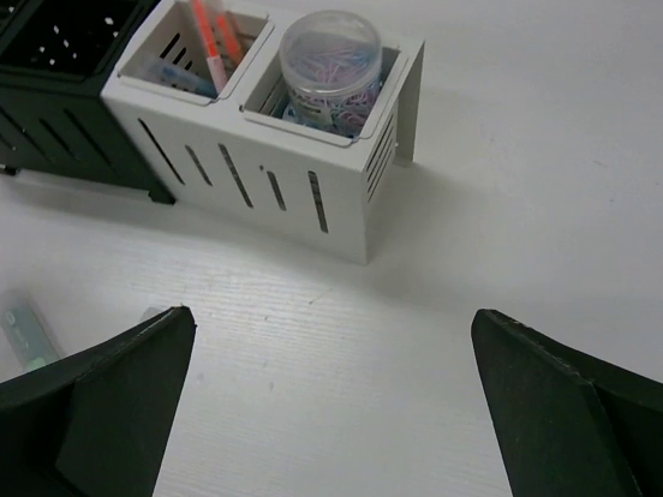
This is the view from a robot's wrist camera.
Relative to my fingertips, how far to the side is the white container @ (303, 183)? From here, 1.7 cm left.
Do you know how far the fingertips are from the black organiser @ (36, 45)? 33.9 cm, roughly.
For this image, determine the depth of the white container @ (303, 183). 29.2 cm, roughly.
